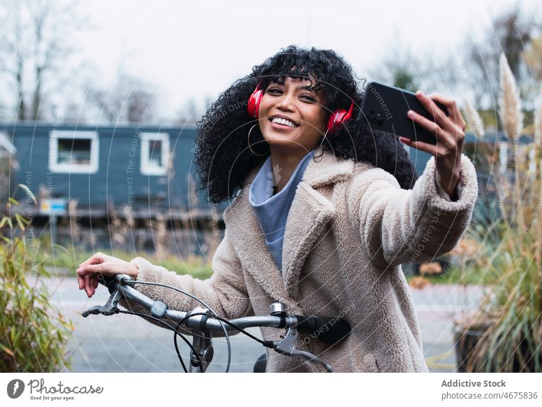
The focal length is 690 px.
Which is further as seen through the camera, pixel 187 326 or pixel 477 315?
pixel 477 315

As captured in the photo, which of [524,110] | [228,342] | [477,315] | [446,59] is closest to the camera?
[228,342]

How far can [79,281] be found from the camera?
1.51 m

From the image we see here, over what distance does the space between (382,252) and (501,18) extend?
62.7 inches

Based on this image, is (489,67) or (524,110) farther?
(524,110)

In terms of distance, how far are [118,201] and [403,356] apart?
21.8 ft

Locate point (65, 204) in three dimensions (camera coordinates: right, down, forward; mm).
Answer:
(-1763, 9, 5894)

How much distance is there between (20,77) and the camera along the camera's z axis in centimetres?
202

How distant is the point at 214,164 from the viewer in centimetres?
162

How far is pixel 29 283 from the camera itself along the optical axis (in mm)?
2185

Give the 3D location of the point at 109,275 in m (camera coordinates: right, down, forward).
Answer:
(-0.35, 0.16, 1.50)

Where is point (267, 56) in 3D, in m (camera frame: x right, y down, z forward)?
(-0.01, -0.33, 1.54)

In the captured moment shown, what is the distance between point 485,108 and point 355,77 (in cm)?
235

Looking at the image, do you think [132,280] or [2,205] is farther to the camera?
[2,205]

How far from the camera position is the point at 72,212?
3322 millimetres

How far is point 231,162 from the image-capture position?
1.61 m

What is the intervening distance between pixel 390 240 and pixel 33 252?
131 centimetres

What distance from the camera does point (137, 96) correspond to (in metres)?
2.01

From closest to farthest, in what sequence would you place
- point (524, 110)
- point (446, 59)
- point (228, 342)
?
1. point (228, 342)
2. point (446, 59)
3. point (524, 110)

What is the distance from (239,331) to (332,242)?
28cm

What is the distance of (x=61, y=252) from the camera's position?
255 cm

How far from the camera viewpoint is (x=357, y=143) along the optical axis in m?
1.46

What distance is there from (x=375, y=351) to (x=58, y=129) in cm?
149
